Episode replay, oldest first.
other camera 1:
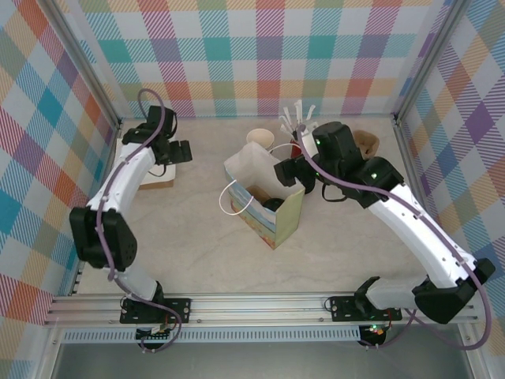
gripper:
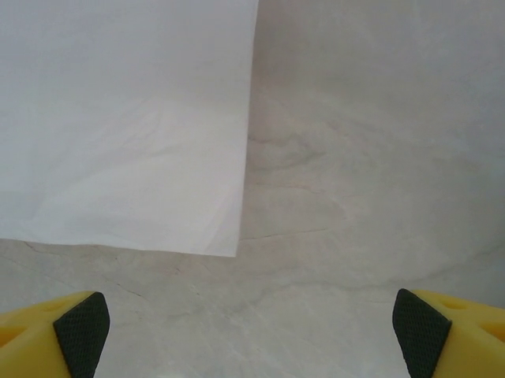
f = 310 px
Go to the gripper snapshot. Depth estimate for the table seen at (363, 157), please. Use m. The table seen at (363, 157) sits about 0.281 m away.
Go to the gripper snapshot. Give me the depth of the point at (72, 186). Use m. Somewhere near 0.218 m.
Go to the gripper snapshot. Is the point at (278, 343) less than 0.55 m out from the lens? yes
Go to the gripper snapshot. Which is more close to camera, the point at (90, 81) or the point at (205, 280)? The closer one is the point at (90, 81).
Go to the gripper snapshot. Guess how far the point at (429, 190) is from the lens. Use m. Around 0.278 m.
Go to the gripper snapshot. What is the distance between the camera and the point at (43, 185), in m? The camera is 0.219 m from the point at (43, 185).
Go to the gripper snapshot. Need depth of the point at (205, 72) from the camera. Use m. Approximately 0.225 m.
